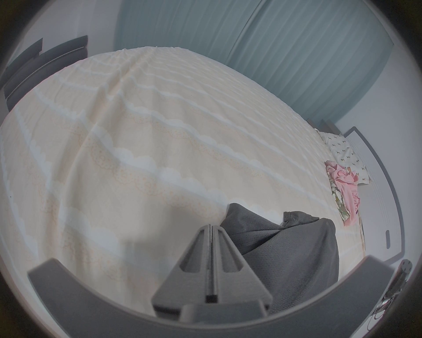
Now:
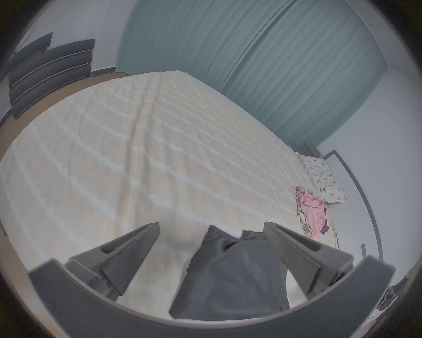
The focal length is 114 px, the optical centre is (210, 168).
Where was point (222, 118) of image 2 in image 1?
[231, 81]
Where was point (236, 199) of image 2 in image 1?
[266, 164]
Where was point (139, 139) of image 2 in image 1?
[119, 87]
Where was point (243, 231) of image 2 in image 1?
[285, 213]
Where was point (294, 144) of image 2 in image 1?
[311, 121]
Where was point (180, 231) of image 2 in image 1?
[169, 217]
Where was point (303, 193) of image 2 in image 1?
[335, 167]
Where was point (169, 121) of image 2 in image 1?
[164, 74]
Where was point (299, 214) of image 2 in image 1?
[334, 192]
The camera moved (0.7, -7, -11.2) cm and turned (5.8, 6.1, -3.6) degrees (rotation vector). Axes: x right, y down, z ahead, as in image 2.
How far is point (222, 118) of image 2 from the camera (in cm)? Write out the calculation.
Same point in image 1: (231, 81)
Lens distortion: too large to triangulate
Estimated depth ≈ 59.7 cm
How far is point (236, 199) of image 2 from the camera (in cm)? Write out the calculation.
Same point in image 1: (266, 164)
Lens distortion: too large to triangulate
Estimated depth ≈ 31.3 cm
